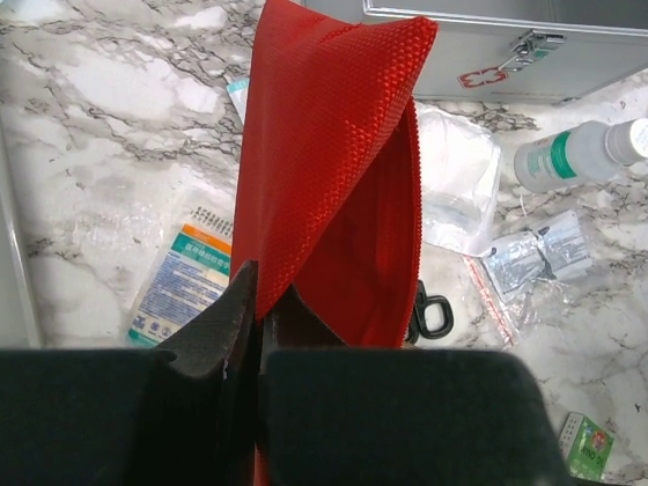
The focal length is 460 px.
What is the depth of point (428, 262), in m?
0.365
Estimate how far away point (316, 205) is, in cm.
9.4
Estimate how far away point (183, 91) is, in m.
0.339
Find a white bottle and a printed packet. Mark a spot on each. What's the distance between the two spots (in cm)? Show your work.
White bottle: pixel (577, 154), depth ≈ 33.4 cm
Printed packet: pixel (181, 285), depth ≈ 31.3 cm
Gap across the image ≈ 30.4 cm
Depth gap = 33.4 − 31.3 = 2.1 cm
Total distance = √(gap across the image² + depth gap²) = √(30.4² + 2.1²) = 30.5 cm
